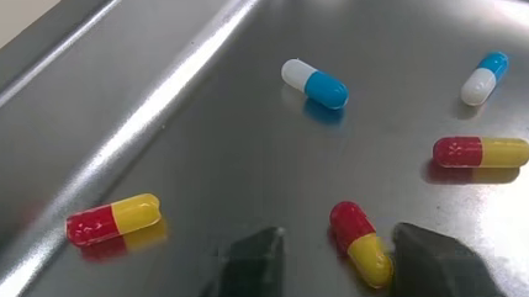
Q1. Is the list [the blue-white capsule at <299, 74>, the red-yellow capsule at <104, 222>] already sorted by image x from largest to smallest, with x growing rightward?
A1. yes

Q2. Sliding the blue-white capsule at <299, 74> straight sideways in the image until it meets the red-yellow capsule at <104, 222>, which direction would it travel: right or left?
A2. left

